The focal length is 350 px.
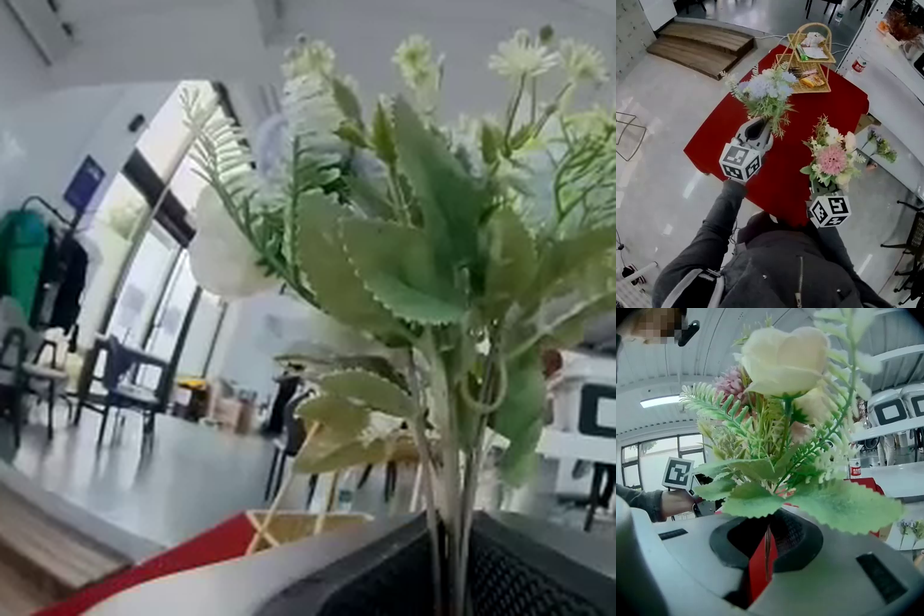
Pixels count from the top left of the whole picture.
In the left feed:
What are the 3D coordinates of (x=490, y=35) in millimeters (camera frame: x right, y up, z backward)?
(772, 1407, -1354)

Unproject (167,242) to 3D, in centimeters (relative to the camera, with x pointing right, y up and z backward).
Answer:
(-181.5, 81.9, -467.8)

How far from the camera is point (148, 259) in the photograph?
4454 mm

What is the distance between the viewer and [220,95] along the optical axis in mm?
4621

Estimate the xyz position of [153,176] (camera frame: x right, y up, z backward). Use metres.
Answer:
(-1.797, 1.461, -4.042)

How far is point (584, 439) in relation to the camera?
54.4 cm

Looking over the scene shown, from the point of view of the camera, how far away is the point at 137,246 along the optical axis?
416.8 cm

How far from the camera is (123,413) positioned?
3.26 m

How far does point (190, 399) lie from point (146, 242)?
2.19 meters

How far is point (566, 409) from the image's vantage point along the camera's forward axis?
0.70 m

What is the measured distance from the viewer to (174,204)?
4.56 metres

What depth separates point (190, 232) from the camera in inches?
195.88

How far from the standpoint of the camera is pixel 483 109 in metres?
1.62
